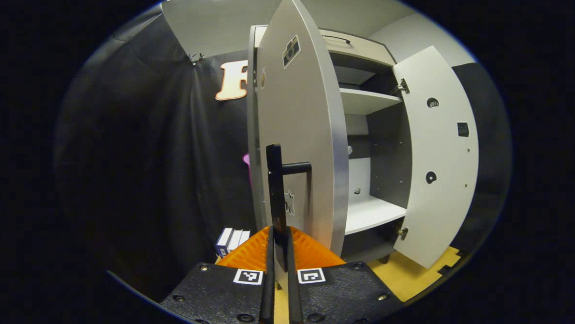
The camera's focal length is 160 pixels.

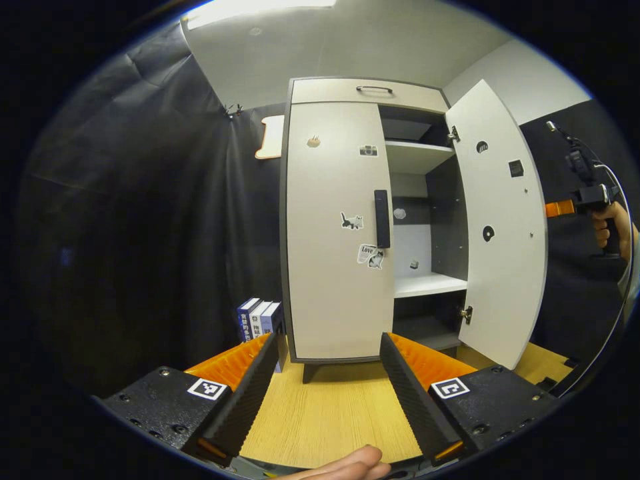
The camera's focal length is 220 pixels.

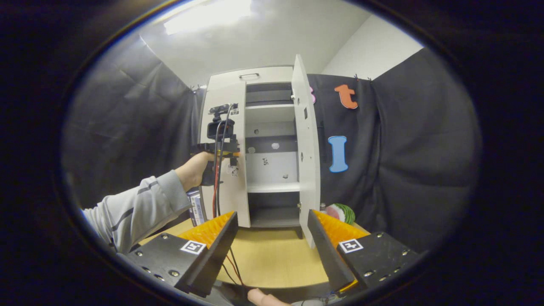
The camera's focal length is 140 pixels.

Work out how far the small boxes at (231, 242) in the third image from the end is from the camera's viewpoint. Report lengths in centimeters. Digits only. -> 46.9
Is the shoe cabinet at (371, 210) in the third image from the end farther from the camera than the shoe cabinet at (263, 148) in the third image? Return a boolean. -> False
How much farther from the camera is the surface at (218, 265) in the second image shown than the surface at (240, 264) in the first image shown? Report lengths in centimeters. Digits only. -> 80.8
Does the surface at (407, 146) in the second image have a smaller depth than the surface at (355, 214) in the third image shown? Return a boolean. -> True
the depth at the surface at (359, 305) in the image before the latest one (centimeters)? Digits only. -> 48.0
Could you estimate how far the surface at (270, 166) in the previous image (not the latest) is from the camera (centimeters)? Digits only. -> 97.4
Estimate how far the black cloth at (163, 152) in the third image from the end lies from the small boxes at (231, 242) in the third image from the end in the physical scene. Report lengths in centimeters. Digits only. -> 48.6
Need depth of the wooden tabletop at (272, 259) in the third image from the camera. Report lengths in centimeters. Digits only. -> 44.0
